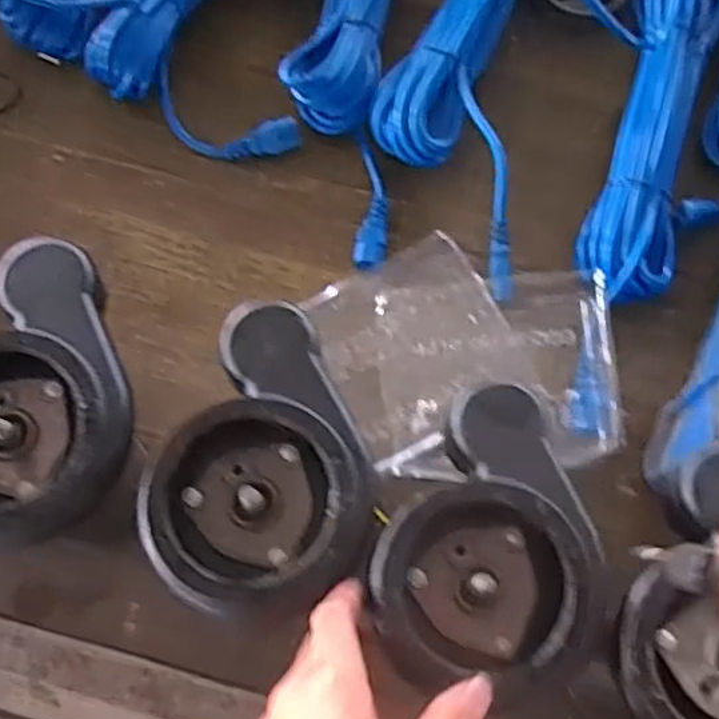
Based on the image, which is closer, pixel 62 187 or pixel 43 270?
pixel 43 270

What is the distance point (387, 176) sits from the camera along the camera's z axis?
27.44 inches

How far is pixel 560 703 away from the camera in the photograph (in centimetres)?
55.8

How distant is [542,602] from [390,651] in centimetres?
8.5

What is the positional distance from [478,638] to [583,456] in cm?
19.7

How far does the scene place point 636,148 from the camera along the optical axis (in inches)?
26.64

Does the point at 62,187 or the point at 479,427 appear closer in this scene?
the point at 479,427

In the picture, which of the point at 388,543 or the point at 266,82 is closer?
the point at 388,543

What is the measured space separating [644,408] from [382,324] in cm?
21.7

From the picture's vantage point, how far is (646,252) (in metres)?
0.642

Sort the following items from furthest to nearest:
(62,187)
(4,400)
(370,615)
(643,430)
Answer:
(62,187), (643,430), (4,400), (370,615)

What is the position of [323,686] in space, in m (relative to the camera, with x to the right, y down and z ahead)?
(-0.015, 0.139, 0.329)

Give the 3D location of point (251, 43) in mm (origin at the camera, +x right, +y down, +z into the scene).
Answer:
(-101, -294, 761)

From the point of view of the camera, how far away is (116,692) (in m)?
0.544

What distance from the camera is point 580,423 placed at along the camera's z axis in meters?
0.597

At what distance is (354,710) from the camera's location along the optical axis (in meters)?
0.321

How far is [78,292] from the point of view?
1.489 feet

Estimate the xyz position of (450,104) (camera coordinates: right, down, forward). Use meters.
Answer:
(0.077, -0.215, 0.687)

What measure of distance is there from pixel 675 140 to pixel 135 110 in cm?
46.7

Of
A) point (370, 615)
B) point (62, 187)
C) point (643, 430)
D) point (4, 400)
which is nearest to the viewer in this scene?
point (370, 615)

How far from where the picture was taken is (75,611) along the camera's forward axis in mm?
567

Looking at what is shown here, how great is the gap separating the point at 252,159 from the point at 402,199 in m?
0.136

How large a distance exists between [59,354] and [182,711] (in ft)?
0.884
